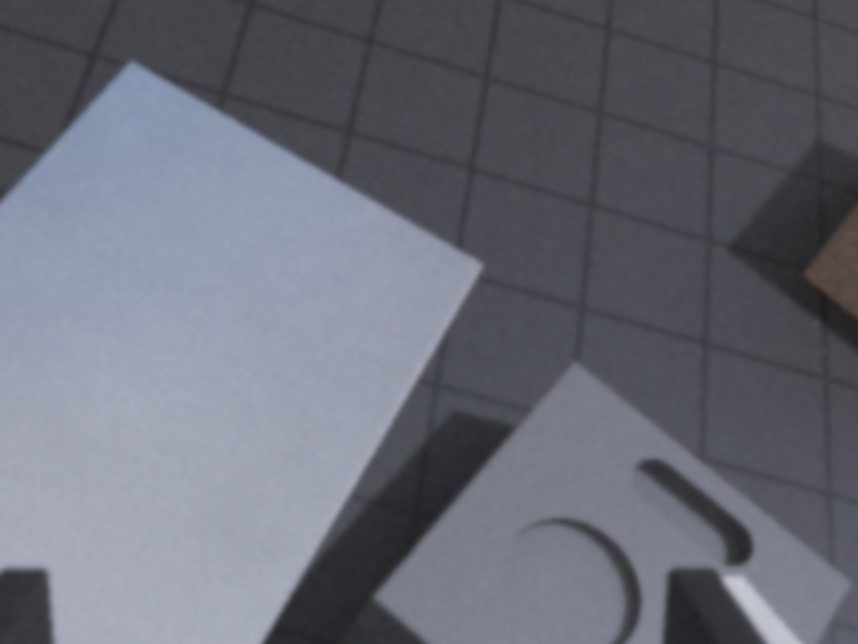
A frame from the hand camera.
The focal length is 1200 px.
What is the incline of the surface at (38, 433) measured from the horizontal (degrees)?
around 0°
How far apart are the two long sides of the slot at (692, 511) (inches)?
around 0.5 inches
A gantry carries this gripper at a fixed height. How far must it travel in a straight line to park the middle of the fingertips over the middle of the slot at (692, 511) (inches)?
around 4.3 inches
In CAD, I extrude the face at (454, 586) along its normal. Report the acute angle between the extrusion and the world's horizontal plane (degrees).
around 90°
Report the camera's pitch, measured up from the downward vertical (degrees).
around 36°
